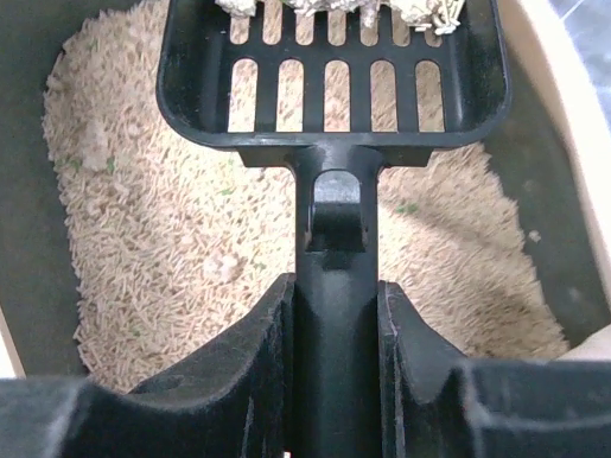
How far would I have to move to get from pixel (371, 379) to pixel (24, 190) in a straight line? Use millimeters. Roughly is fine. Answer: 209
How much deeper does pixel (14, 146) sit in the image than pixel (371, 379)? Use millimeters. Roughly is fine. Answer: 141
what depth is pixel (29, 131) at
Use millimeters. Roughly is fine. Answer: 278
